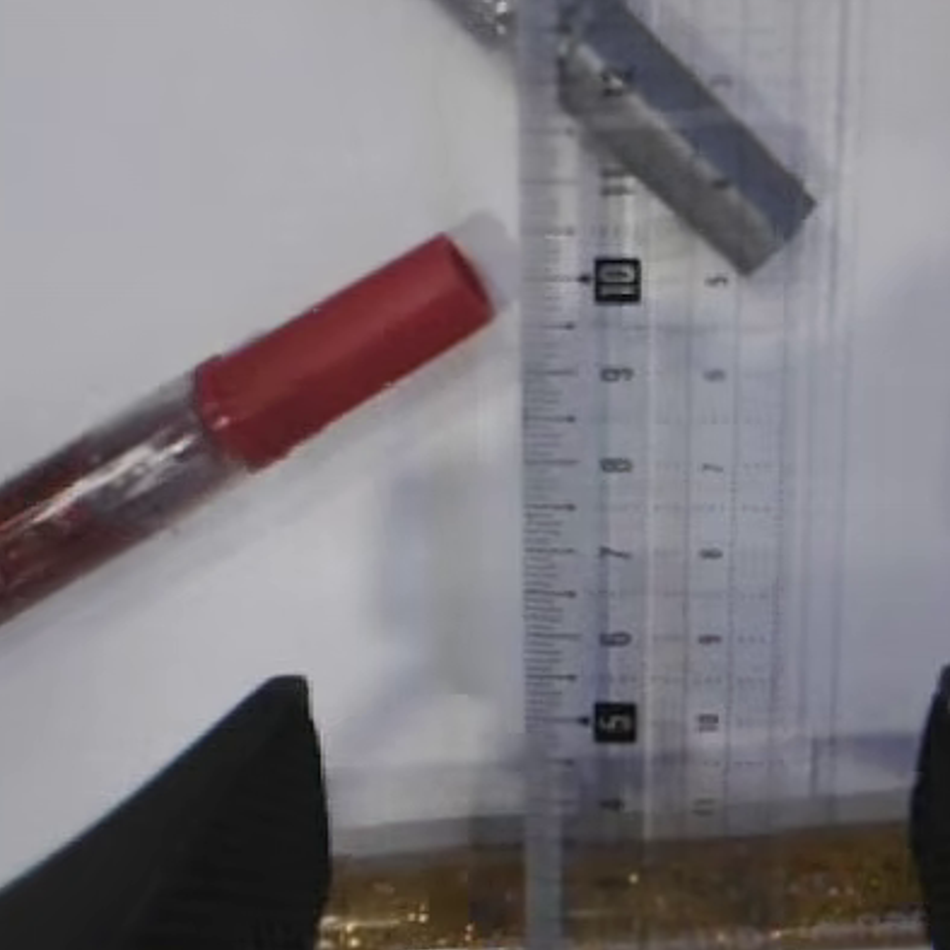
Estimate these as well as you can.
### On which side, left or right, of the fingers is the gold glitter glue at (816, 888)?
Relative to the gripper, the gold glitter glue at (816, 888) is on the right.

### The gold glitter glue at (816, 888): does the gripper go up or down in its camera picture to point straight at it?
For the jaws to point directly at the gold glitter glue at (816, 888), the camera frame direction is down.

